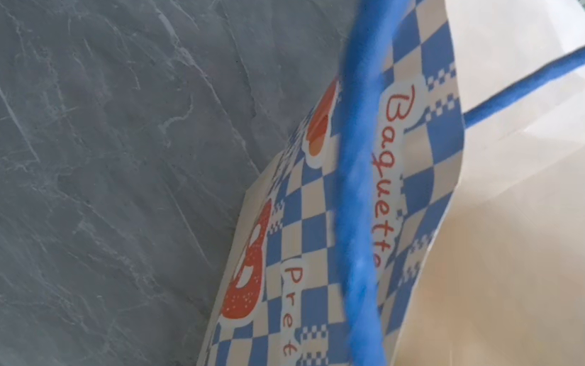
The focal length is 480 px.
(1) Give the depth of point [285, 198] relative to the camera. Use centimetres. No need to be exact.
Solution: Approx. 18 centimetres
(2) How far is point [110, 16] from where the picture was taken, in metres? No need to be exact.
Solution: Approx. 0.40 metres
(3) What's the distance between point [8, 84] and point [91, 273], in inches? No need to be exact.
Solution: Approx. 5 inches
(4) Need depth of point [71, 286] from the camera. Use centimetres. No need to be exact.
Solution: Approx. 32 centimetres
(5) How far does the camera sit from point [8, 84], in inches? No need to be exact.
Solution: Approx. 14 inches
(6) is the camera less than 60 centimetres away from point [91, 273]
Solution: Yep
